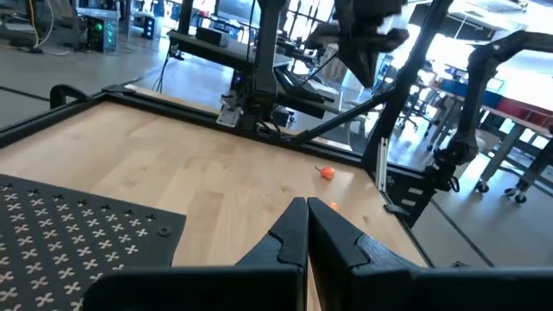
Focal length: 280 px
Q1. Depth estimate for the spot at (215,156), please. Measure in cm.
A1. 61.4

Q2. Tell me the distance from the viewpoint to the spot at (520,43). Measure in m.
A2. 0.642

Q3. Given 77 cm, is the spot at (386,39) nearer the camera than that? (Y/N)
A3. Y

